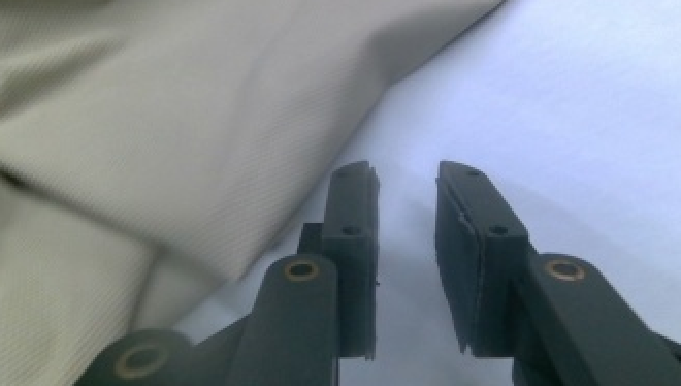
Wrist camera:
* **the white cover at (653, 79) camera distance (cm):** 12.7
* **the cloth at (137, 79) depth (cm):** 13.7
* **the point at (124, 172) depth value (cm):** 11.6
